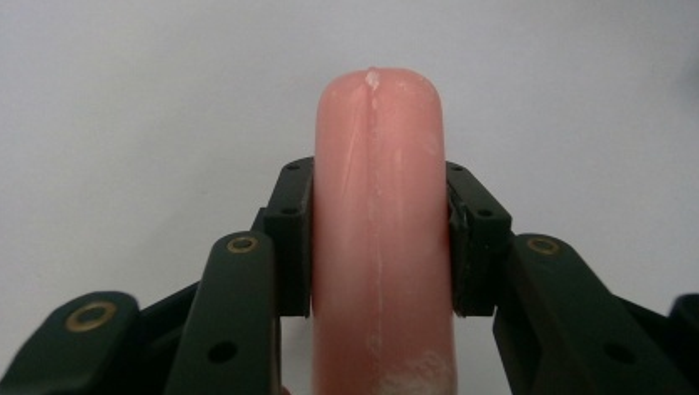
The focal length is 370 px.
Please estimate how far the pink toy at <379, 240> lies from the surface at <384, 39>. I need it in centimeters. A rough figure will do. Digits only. 13
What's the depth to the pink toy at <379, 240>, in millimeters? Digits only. 69
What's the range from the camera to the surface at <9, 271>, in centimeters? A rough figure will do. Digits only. 13
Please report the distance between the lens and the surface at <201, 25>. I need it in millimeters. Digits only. 162
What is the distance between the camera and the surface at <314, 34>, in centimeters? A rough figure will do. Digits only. 16
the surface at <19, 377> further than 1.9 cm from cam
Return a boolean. true
